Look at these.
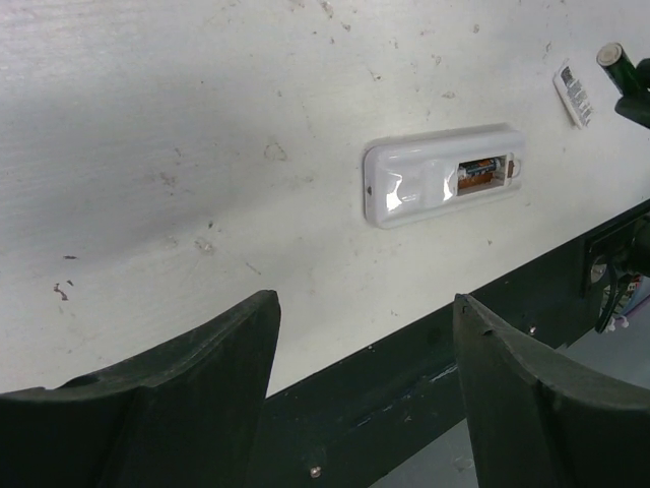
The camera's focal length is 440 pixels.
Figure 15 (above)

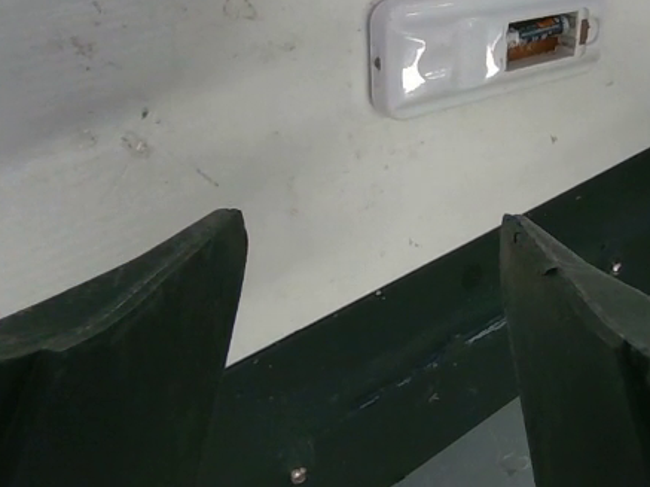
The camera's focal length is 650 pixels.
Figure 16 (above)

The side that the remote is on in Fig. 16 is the right.
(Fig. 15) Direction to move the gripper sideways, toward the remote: right.
